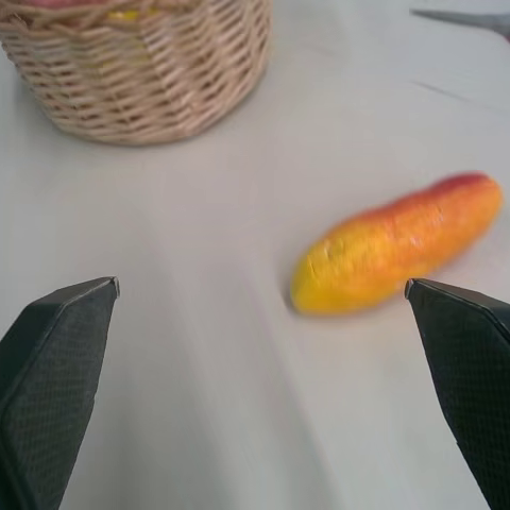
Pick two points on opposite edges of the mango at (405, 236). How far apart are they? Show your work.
Real size ≈ 11.9 cm
Edge pixels: (291, 302), (497, 184)
Apparent size = √((497 − 291)² + (302 − 184)²) = 237 px
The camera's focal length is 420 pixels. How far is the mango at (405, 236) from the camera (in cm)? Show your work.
Depth = focal length × real size ÷ apparent size = 420 × 11.9 ÷ 237 = 21.1 cm
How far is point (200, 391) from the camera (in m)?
0.21
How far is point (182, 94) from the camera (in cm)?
28.4
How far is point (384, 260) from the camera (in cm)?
20.5
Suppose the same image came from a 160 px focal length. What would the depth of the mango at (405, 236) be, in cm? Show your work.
Depth = focal length × real size ÷ apparent size = 160 × 11.9 ÷ 237 = 8.0 cm
